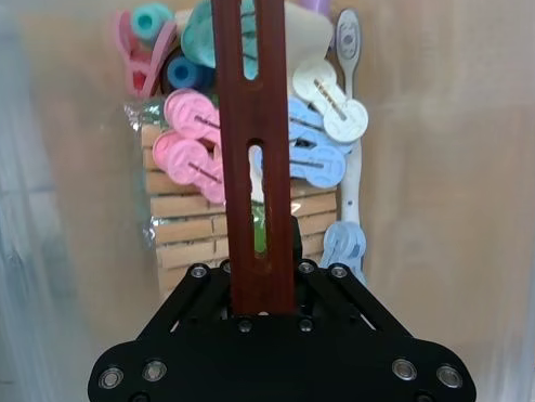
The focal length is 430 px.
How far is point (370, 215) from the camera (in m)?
0.319
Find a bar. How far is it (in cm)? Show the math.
Location: (248, 116)
Endpoints: (221, 119), (286, 116)
Apparent span = √((286 - 221)² + (119 - 116)²) = 65 px
True span ≈ 2.0 cm
Depth = focal length × true span / apparent span = 430 × 2.0 / 65 = 13.2 cm
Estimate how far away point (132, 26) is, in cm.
25.7
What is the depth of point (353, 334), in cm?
12.1
